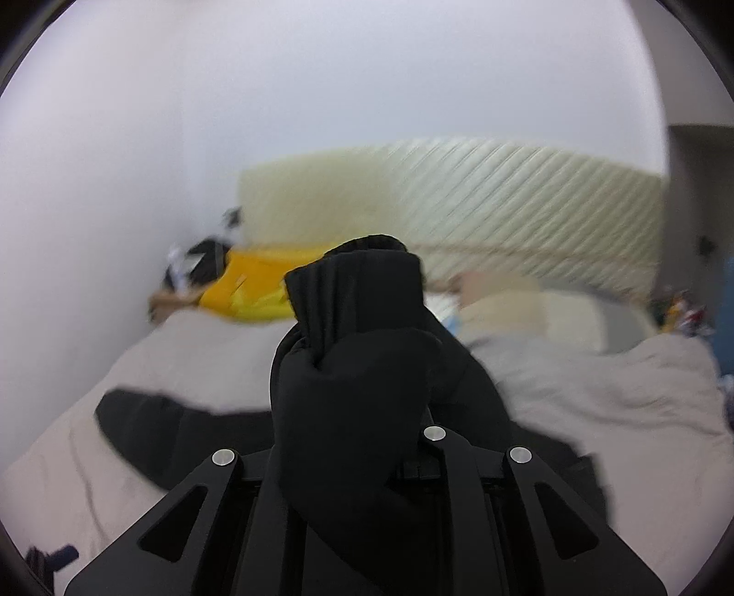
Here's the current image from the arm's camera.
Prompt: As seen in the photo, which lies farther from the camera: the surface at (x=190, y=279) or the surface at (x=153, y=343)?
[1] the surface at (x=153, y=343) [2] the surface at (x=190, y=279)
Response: 2

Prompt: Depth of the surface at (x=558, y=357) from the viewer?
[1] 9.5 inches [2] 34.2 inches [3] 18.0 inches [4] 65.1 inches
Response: 3

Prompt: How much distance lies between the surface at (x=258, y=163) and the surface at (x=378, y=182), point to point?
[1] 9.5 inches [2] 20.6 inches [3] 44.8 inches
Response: 2

